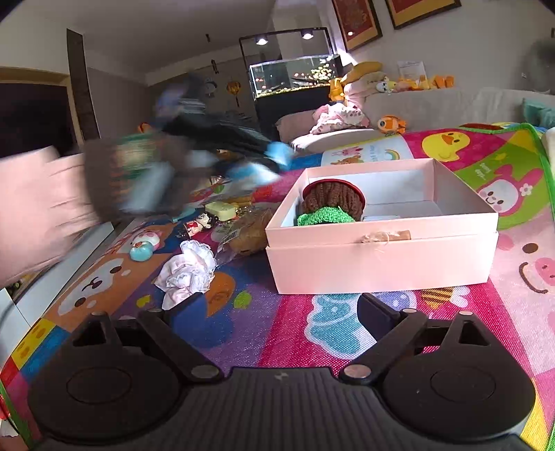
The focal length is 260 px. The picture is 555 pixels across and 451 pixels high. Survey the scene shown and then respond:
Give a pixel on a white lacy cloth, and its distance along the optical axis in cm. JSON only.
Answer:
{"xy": [189, 271], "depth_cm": 25.7}

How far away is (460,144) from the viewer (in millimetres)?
420

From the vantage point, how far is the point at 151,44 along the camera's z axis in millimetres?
3182

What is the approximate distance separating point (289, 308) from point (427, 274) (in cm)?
12.3

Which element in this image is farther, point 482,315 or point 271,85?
point 271,85

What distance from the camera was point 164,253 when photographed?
0.38 meters

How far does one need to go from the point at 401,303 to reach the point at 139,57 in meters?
5.43

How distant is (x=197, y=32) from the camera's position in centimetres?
336.7

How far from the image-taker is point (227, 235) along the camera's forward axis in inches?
14.83

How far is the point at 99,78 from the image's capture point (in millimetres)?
2538

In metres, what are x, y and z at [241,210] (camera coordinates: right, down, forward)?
(-0.069, -0.041, 0.449)

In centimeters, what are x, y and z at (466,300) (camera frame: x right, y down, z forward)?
(15.4, 5.5, 17.0)

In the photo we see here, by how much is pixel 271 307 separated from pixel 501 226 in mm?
289

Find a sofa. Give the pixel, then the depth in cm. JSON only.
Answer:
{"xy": [416, 104], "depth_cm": 121.2}

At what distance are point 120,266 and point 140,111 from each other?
4.72 metres

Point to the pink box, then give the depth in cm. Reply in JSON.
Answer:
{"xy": [382, 250], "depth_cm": 19.1}

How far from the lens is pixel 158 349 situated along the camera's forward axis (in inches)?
2.55

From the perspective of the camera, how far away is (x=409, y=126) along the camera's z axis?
4.344 ft

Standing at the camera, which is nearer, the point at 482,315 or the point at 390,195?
the point at 482,315

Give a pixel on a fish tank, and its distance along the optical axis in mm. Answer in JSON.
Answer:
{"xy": [295, 76], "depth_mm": 2319}

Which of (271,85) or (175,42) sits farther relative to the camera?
(175,42)
